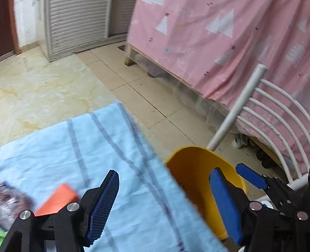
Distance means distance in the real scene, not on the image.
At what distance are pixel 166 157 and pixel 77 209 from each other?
3.553ft

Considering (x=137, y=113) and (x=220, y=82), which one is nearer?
(x=220, y=82)

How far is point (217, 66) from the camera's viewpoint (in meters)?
1.07

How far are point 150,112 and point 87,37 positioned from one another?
1212 millimetres

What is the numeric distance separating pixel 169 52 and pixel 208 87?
0.42 metres

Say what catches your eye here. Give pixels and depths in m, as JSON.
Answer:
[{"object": "pink curtain", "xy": [261, 29], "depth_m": 0.828}, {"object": "light blue striped cloth", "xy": [111, 152], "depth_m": 0.249}]

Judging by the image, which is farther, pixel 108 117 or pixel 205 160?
pixel 205 160

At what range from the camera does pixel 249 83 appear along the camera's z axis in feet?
1.42

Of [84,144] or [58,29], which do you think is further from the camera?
[58,29]

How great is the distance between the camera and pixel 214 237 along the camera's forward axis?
0.641 ft

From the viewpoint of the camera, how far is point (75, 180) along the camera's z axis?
0.21 m

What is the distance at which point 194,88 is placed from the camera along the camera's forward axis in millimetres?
1240

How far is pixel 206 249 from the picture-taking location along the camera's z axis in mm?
180

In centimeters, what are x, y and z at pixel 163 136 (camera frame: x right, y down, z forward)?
(5.7, 7.6, 124.2)

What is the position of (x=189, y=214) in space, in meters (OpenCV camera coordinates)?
(0.046, 0.121, 0.212)

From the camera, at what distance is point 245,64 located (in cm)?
98.6

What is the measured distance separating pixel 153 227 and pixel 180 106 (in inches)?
52.79

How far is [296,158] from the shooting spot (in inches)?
33.60
